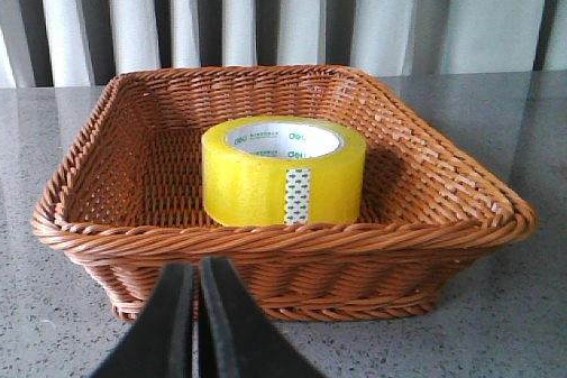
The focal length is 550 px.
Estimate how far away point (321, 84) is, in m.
0.549
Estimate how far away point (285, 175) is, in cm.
32.8
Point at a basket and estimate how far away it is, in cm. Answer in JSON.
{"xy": [130, 241], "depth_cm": 24.3}
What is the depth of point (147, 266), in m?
0.251
